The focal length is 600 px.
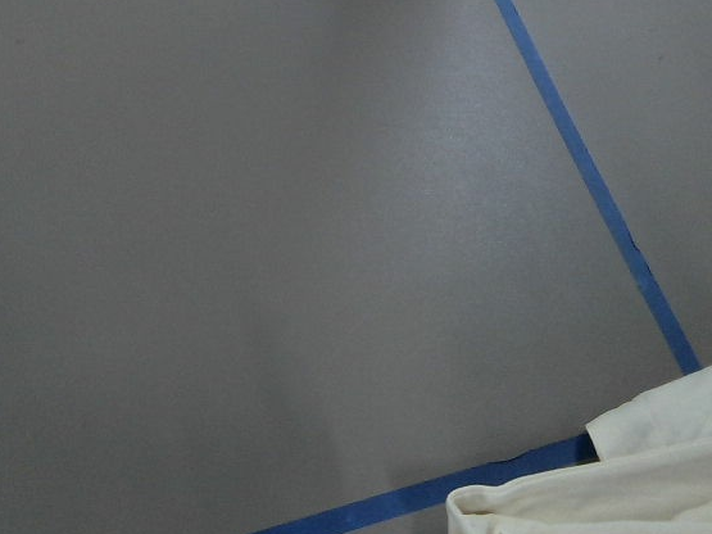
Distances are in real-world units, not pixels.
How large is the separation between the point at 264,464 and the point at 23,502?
3.85 inches

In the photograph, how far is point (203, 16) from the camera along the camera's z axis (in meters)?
0.344

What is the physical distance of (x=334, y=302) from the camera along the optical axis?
27.9cm

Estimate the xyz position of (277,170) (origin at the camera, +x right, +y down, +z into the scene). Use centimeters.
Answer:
(-4.0, -5.0, 30.6)

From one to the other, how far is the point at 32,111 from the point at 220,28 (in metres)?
0.110

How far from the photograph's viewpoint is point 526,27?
0.346 m

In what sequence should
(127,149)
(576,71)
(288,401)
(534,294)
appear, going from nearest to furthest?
(288,401), (534,294), (127,149), (576,71)

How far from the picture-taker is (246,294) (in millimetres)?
280

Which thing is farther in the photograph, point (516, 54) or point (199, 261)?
point (516, 54)

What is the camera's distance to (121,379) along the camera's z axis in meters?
0.264

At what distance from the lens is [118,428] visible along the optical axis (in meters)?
0.256

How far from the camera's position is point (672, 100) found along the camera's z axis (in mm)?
328

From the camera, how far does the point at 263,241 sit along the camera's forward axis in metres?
0.290

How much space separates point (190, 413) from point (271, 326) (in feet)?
0.166

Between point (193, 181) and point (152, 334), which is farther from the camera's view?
point (193, 181)

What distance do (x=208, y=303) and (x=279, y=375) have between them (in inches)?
1.88

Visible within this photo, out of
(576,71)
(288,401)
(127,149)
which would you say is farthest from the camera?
(576,71)

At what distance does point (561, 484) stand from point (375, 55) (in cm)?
23.9

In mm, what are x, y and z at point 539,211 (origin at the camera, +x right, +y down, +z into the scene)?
(93, -28, 300)

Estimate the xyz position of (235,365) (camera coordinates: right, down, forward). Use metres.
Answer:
(-0.054, 0.044, 0.267)

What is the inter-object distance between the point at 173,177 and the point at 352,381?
0.450 feet

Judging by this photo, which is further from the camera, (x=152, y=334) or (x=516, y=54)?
(x=516, y=54)

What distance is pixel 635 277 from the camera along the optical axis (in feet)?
0.944
